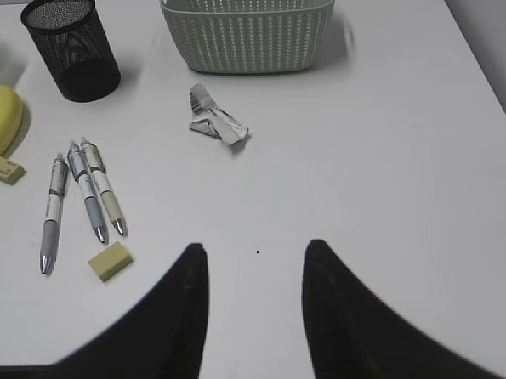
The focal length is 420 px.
Is the banana most distant from the right or left edge of the photo? -> Right.
To back away from the pen holder at (65,27), should the gripper move toward the left or right side of the image? -> Right.
If the banana is the target, which direction of camera turn would correct the aim, right or left? -> Left.
